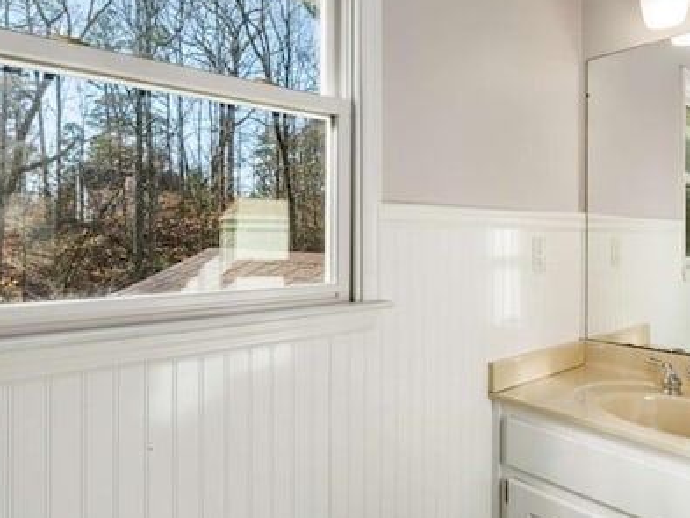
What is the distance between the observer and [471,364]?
4.95 ft

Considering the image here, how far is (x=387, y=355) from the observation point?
1.31 m

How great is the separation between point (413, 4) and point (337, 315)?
81 cm

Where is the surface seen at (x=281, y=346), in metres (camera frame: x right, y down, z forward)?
(-0.13, 0.18, 1.13)

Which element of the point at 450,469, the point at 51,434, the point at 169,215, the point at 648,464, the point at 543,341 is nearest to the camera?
the point at 51,434

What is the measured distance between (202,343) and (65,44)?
22.5 inches

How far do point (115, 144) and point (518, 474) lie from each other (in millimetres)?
1330

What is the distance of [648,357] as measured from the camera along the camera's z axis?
1.73m

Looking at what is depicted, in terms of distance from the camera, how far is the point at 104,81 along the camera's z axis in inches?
37.2

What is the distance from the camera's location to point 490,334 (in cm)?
155

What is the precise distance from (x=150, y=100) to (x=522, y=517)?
1.41 metres

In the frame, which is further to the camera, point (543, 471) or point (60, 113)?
point (543, 471)

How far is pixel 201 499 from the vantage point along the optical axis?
3.39 ft

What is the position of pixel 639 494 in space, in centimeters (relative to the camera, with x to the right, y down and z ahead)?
(68, 54, 125)

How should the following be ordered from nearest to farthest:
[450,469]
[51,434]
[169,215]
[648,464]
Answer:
[51,434]
[169,215]
[648,464]
[450,469]

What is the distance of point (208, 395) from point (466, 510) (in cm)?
88

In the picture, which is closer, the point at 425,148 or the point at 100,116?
the point at 100,116

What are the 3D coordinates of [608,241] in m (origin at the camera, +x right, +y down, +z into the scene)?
(0.91, -0.06, 1.84)

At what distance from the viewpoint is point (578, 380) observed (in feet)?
5.61

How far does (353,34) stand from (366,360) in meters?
0.77

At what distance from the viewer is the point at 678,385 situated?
1610 mm

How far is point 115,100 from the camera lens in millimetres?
961
